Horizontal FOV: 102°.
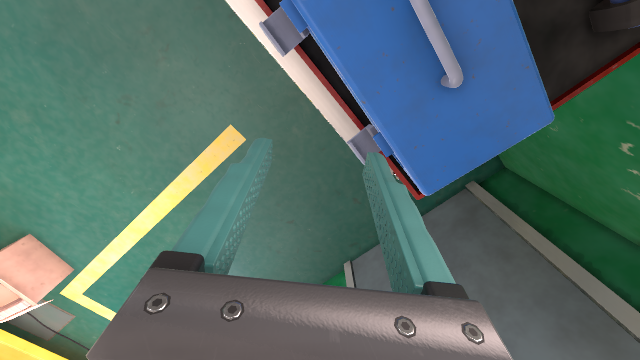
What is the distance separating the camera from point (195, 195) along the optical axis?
5.076 feet

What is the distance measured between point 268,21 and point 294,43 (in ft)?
0.115

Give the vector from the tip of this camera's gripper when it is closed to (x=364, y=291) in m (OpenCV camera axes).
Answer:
(0.011, 0.041, -0.105)

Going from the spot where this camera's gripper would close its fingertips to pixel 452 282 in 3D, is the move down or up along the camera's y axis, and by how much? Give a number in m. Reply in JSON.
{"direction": "down", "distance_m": 0.047}

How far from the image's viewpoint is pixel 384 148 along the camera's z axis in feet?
1.040

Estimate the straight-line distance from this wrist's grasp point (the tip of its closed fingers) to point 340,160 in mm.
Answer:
1305

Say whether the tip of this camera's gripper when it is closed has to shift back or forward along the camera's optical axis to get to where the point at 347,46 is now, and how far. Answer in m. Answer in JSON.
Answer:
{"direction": "forward", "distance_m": 0.092}

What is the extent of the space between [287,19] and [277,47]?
33 millimetres

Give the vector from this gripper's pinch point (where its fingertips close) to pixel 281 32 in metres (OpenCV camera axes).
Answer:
(-0.043, -0.151, 0.124)

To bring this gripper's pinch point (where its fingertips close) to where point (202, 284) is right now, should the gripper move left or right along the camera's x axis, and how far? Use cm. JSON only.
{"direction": "left", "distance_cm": 2.6}

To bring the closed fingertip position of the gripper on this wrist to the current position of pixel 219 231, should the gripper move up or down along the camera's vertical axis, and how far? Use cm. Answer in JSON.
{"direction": "down", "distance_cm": 3.2}

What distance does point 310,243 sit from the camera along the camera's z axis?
1.717 metres

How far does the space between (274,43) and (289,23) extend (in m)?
0.030

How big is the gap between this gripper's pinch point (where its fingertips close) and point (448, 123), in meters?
0.201

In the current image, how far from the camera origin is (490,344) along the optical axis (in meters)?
0.055

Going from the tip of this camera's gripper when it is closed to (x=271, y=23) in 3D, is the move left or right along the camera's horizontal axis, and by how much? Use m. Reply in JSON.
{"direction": "left", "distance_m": 0.053}

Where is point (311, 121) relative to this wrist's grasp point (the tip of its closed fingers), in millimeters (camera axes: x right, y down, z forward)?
(-44, -294, 1198)

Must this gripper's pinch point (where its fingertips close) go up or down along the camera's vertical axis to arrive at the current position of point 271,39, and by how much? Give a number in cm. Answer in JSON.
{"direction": "up", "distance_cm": 13.9}

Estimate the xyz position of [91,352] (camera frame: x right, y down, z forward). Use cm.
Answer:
(-3.9, 3.0, 4.4)

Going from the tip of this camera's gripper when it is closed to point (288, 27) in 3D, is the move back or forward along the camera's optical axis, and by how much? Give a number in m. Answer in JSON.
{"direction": "forward", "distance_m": 0.123}
